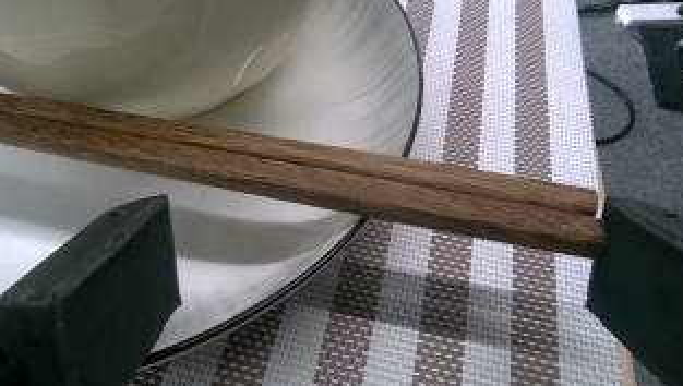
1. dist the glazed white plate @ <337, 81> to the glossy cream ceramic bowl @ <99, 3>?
81 mm
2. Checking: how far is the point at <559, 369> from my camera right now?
113 mm
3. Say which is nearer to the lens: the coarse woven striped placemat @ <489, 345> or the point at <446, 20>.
the coarse woven striped placemat @ <489, 345>
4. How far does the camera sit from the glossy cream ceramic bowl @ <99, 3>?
85 mm
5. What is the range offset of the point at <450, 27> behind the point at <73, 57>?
96 mm
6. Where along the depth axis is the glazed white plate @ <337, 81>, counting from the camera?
154 mm
